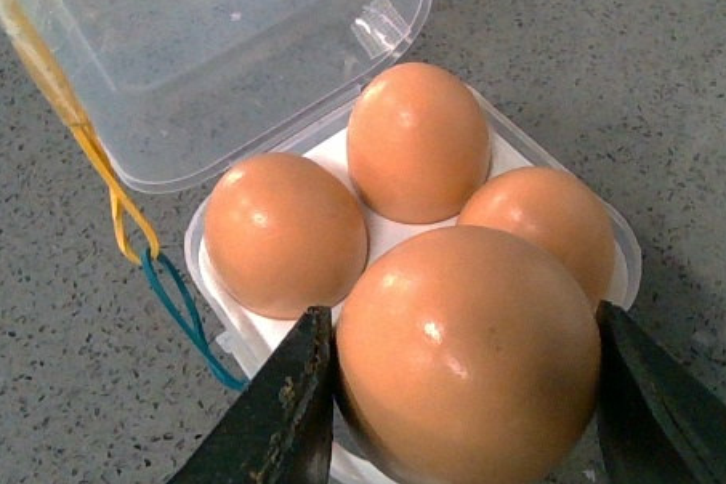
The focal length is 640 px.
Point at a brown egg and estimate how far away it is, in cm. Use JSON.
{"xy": [468, 334], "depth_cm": 8.5}
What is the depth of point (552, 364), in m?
0.09
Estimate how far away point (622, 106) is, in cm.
24.2
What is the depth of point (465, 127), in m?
0.17
